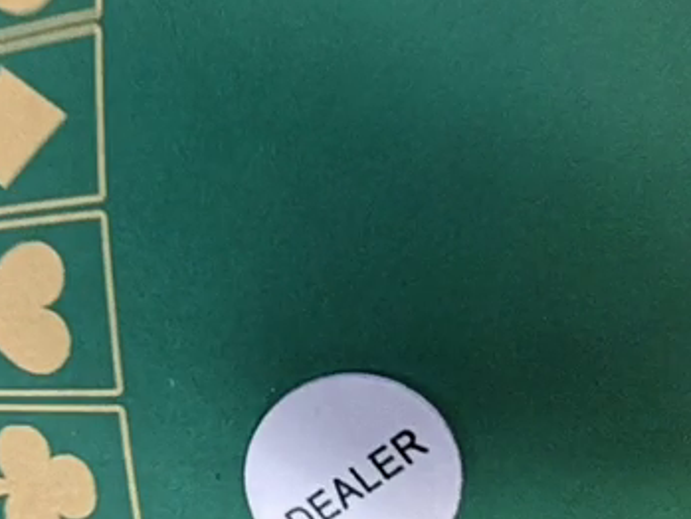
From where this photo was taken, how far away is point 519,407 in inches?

About 5.5 in.

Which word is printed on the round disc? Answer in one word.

Dealer

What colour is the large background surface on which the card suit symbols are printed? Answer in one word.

Green

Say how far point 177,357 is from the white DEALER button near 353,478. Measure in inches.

About 1.9 in.

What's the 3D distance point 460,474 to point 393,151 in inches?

About 2.8 in.

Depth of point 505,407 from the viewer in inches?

About 5.5 in.

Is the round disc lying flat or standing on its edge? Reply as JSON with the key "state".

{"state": "flat"}

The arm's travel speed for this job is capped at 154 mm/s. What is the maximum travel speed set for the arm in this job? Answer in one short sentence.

The arm's maximum travel speed is 154 mm/s.

